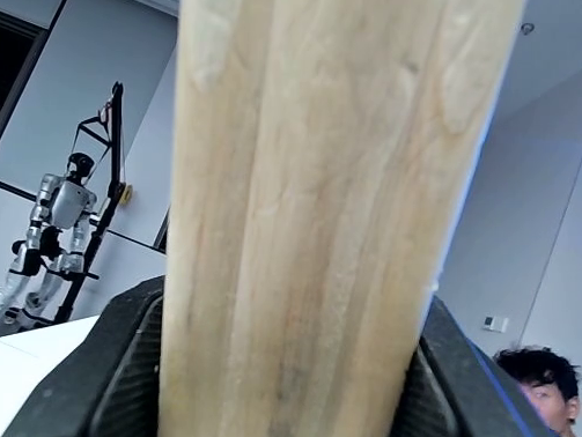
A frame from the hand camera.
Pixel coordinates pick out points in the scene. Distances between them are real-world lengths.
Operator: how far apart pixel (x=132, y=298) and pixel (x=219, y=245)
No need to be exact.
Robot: 0.03 metres.
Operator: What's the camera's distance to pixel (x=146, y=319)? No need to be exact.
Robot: 0.06 metres.
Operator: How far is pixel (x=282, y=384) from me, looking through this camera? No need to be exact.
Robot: 0.06 metres.
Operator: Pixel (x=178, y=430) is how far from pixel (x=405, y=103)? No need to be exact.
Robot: 0.07 metres.
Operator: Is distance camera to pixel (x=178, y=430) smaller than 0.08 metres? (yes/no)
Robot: Yes.
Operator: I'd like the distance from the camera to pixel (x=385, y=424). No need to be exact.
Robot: 0.06 metres.
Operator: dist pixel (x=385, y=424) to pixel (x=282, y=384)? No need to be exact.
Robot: 0.02 metres.
